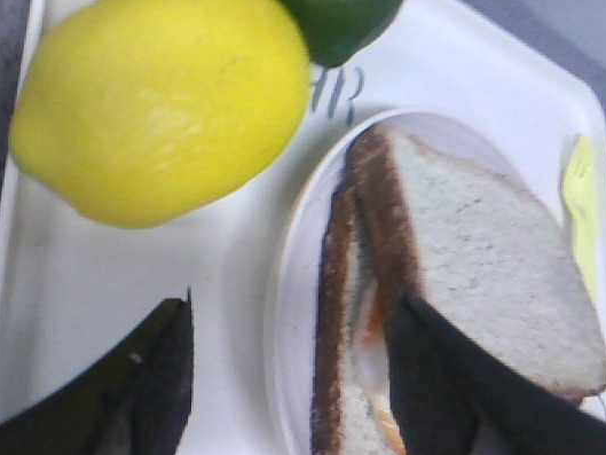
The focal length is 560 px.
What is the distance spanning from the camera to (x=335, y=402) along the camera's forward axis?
0.685 ft

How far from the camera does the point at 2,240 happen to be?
0.493 ft

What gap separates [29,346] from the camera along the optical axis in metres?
0.162

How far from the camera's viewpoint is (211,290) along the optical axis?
20.3 centimetres

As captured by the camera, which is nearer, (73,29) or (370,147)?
(73,29)

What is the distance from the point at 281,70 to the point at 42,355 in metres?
0.107

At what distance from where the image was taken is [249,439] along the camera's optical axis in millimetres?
208

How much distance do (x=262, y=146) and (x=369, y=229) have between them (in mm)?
65

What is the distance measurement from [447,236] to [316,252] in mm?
52

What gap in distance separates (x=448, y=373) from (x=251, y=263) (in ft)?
0.439

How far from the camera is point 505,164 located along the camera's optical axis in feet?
1.000

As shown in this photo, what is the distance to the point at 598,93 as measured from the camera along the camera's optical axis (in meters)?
0.455

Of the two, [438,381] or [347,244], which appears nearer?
[438,381]

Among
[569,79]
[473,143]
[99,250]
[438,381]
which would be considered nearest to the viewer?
[438,381]

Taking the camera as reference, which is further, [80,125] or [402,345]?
[80,125]

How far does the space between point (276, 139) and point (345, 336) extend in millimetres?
85

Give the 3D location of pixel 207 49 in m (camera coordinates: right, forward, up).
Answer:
(-0.024, 0.141, 0.045)

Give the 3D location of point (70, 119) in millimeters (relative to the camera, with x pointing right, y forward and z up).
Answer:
(-57, 136, 26)

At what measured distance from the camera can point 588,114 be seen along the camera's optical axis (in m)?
0.406

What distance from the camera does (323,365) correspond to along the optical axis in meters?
0.213

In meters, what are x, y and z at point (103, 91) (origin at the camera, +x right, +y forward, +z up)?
(-0.048, 0.133, 0.033)

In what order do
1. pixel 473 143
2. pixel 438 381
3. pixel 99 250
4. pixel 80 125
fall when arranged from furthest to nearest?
pixel 473 143, pixel 99 250, pixel 80 125, pixel 438 381

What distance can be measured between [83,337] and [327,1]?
0.133 metres
